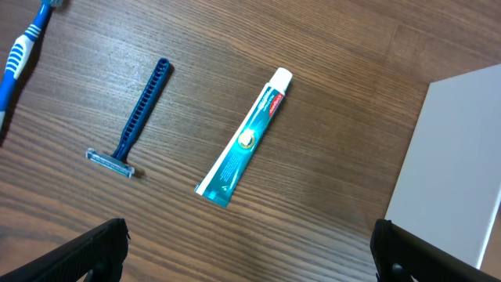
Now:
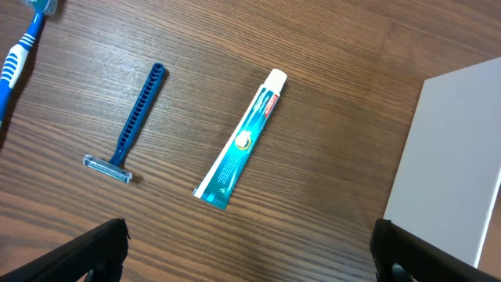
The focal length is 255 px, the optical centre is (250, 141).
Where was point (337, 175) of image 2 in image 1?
[339, 176]
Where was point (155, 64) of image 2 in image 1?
[160, 59]
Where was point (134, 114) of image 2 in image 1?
[138, 109]
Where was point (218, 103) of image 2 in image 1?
[223, 100]
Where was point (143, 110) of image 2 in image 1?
[147, 105]
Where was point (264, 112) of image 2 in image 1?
[268, 111]
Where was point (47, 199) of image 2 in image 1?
[48, 191]
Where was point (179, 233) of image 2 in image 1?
[180, 229]
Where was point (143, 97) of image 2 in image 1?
[148, 92]
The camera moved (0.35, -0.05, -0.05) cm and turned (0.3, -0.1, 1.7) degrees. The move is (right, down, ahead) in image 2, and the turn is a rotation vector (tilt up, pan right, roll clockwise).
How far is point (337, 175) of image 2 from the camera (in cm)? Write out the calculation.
Same point in image 1: (339, 176)
Lens distortion: small
Corrected for the turn = (339, 176) rotated by (-0.3, 0.1, -1.7) degrees = (341, 175)
Disparity in x = 341 - 337 = 4 px, too small to triangulate
Depth by eye: about 26.7 cm
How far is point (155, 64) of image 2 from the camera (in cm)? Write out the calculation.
Same point in image 1: (160, 59)
Lens distortion: small
Corrected for the turn = (160, 59) rotated by (-0.3, 0.1, -1.7) degrees = (158, 63)
Disparity in x = 158 - 155 = 3 px, too small to triangulate
Depth by eye: about 23.5 cm
